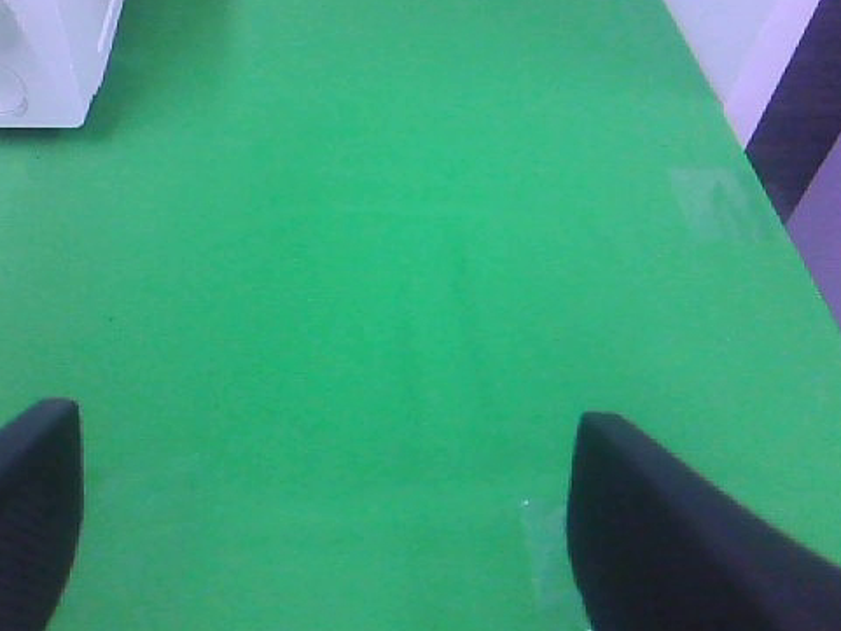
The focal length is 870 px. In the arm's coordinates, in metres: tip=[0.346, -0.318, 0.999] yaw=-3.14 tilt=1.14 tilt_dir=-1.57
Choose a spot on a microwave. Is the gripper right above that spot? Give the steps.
Microwave: at (37, 9)
Spot straight below the gripper: below the picture
Offset right in the picture ≈ -0.144 m
Offset up in the picture ≈ 0.339 m
Picture right, in the arm's axes = (cos(yaw), sin(yaw)) = (cos(-3.14), sin(-3.14)) = (-1.000, -0.002)
Picture up, in the arm's axes = (-sin(yaw), cos(yaw)) = (0.002, -1.000)
Move = offset right × picture right + offset up × picture up = -0.144 × (-1.000, -0.002) + 0.339 × (0.002, -1.000) = (0.145, -0.339) m
Goal = tip + move = (0.346, -0.318) + (0.145, -0.339) = (0.491, -0.657) m
Distance to move = √(0.145² + (-0.339)²) = 0.369 m
Lined up (within 0.02 m)? 0.369 ≥ 0.02, so no
